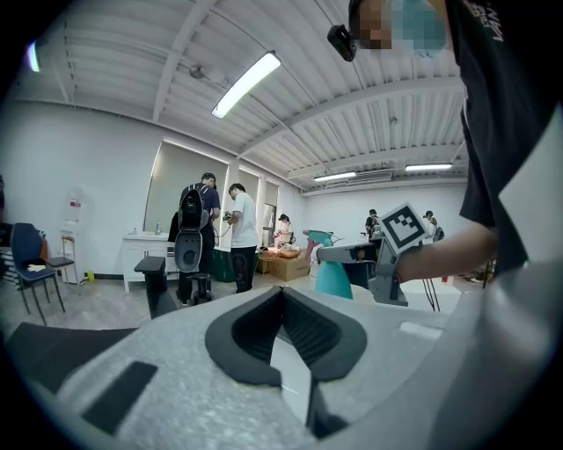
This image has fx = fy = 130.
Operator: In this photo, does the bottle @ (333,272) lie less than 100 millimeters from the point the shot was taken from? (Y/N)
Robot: N.
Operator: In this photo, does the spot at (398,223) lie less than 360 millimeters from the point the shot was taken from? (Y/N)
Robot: Y.
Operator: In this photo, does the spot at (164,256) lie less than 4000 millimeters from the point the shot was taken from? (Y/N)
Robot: Y.
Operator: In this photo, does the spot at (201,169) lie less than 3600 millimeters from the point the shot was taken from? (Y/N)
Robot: Y.
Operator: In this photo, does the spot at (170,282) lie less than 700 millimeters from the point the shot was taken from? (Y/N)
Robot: N.
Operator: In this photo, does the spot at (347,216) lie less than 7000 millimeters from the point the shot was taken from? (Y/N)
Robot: Y.
